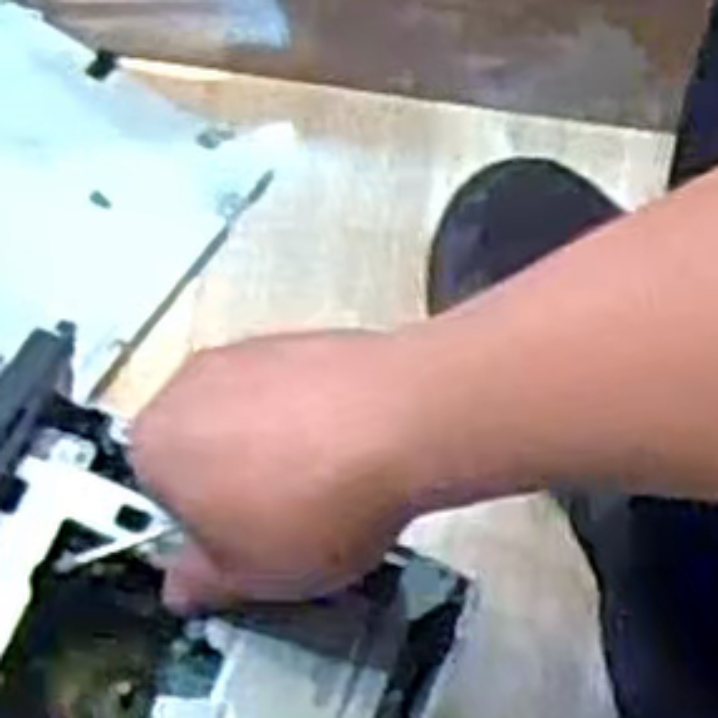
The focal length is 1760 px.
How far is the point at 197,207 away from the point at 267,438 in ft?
0.93

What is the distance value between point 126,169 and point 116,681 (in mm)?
225

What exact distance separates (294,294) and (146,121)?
0.10 metres

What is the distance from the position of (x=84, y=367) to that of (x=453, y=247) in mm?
159

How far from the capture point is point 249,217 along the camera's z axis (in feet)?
2.41

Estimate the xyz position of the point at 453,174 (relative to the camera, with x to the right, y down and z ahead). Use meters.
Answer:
(0.038, -0.076, 0.733)

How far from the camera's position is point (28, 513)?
0.56 metres

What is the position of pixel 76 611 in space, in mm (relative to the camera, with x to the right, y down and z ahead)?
(-102, 92, 633)

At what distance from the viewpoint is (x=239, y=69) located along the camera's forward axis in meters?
0.77

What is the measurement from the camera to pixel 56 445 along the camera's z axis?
0.57 metres

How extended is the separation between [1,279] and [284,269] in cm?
11.8

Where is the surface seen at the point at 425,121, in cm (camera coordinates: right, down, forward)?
(2.8, -10.2, 76.1)

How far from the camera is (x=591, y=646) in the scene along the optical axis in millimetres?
668

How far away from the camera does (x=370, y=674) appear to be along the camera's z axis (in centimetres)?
55.9

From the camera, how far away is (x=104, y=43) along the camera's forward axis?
30.03 inches

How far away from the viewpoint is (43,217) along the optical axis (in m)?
0.72

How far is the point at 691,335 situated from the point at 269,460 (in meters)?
0.13

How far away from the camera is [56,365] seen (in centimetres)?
57.4
